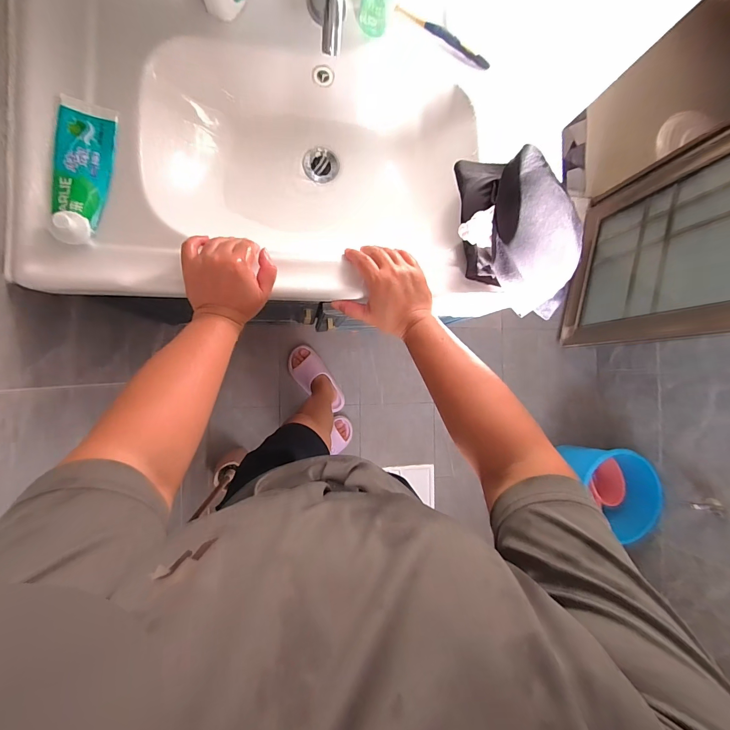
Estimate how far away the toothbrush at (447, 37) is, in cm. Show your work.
Edges: (399, 6), (486, 70)
Physical size across the line of sight ≈ 16.0 cm
Size in the image = sqrt((486 - 399)^2 + (70 - 6)^2) = 108 px
Focal length ≈ 340 px
Depth = focal length * physical size / size in the image = 340 * 16.0 / 108 = 50.4 cm
